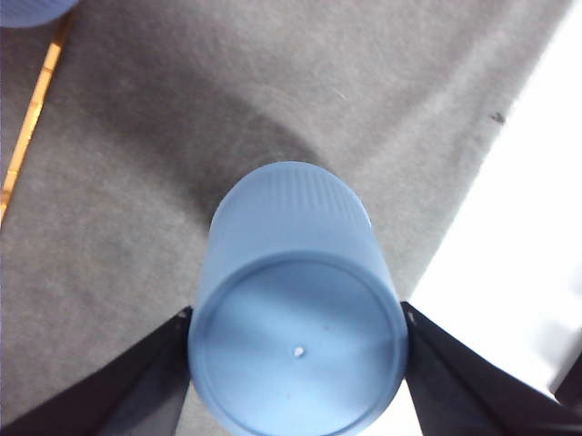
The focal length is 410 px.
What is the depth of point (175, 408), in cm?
10.6
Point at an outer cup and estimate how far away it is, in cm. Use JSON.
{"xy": [297, 349], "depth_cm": 10.4}
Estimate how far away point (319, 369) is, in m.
0.106
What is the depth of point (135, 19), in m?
0.236
